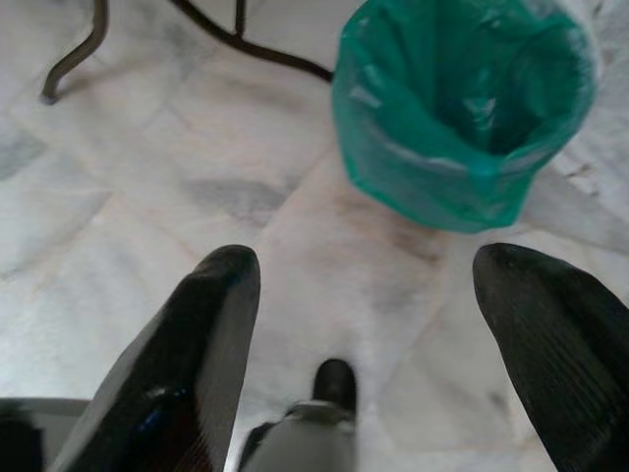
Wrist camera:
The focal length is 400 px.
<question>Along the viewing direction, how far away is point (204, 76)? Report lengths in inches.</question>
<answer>32 inches</answer>
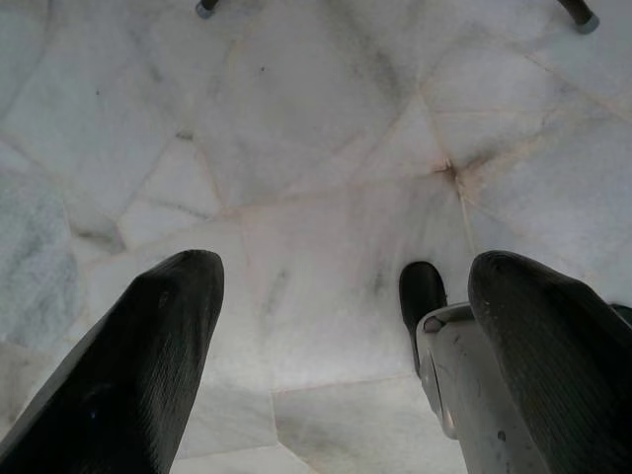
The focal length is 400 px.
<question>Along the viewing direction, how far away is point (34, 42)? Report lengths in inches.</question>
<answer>33 inches</answer>
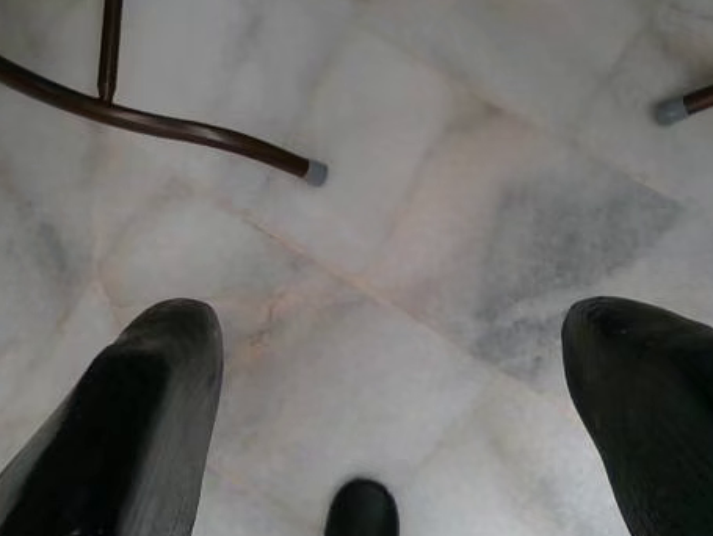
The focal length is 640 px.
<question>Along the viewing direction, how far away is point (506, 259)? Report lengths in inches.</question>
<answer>27 inches</answer>
